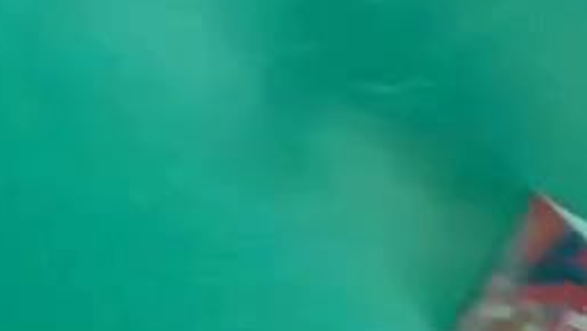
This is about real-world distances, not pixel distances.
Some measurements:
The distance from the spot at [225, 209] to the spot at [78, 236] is 2.2 inches.
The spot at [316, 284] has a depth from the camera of 11.0 inches.
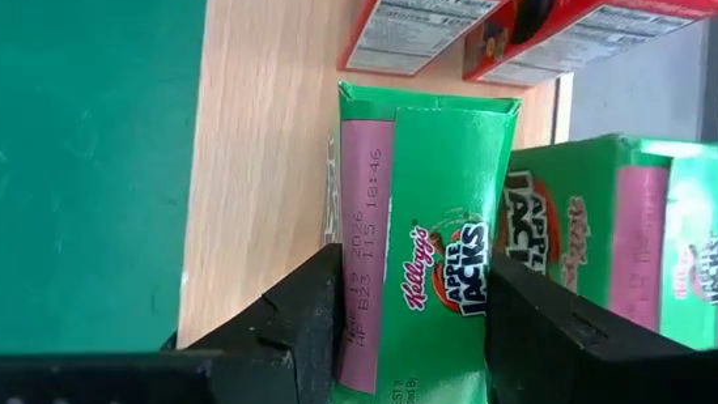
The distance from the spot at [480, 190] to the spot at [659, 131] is 54.7 inches.
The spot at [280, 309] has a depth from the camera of 2.8 inches.
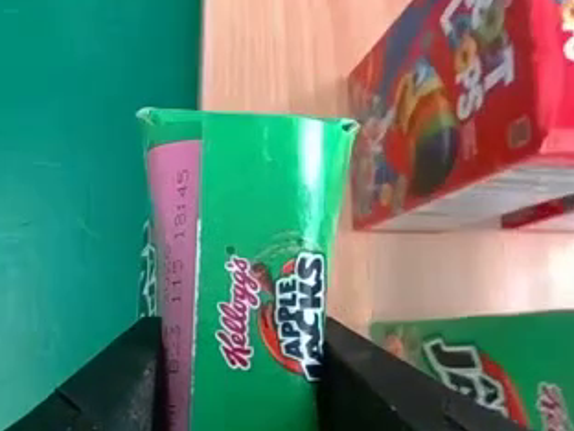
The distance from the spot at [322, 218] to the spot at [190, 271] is 0.9 inches.
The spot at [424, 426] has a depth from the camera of 2.7 inches.
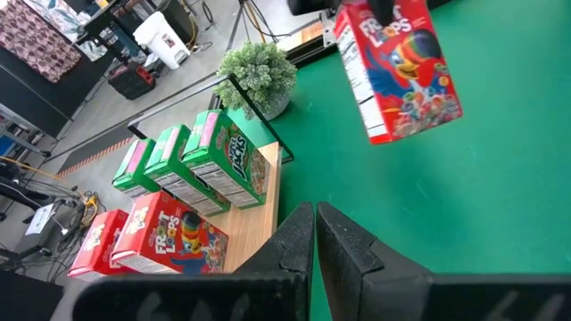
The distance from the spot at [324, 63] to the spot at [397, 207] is 14.7 inches.
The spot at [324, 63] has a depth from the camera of 23.8 inches.
